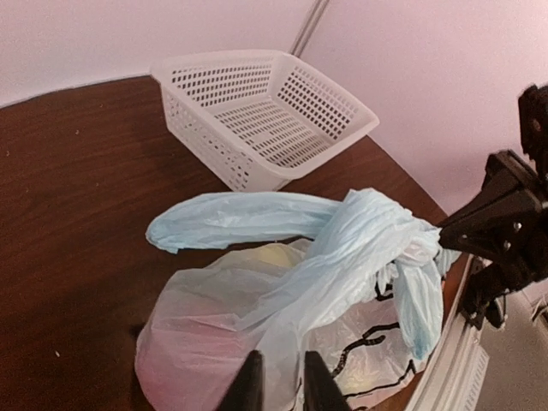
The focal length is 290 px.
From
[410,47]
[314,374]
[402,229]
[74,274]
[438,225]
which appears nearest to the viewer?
[314,374]

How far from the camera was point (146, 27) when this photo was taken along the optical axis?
0.430 meters

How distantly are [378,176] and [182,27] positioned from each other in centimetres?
51.6

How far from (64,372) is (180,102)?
0.991 feet

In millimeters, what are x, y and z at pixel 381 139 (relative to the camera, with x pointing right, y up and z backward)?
(271, 200, -733)

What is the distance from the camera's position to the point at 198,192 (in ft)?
1.197

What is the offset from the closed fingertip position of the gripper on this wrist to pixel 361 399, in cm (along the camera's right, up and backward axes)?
(6.6, -10.1, -10.6)

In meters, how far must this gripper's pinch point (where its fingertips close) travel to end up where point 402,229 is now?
0.094

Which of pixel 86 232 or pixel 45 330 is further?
pixel 86 232

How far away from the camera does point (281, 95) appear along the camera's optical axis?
585mm

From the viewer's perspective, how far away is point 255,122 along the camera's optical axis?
0.507 m

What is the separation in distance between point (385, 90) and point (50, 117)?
732 millimetres

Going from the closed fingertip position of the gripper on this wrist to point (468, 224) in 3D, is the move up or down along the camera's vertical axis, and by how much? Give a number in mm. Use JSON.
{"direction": "up", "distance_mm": 46}

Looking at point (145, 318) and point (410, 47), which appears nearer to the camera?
point (145, 318)

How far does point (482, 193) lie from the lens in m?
0.176

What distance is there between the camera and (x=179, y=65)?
365 millimetres

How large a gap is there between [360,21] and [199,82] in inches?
19.78

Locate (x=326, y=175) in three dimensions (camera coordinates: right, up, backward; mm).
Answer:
(80, 67, -502)

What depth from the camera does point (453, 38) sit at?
500mm

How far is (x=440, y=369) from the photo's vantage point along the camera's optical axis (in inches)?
13.15

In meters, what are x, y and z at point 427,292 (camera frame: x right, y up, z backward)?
(0.099, -0.053, -0.174)

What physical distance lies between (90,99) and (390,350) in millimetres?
542

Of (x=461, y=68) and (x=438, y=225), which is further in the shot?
(x=461, y=68)

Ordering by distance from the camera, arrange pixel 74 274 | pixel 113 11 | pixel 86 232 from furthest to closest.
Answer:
pixel 113 11 → pixel 86 232 → pixel 74 274

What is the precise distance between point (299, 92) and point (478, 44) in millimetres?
435

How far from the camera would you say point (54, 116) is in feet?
1.096

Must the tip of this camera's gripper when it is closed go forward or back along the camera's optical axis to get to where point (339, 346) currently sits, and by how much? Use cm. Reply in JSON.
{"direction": "forward", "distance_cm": 11.2}
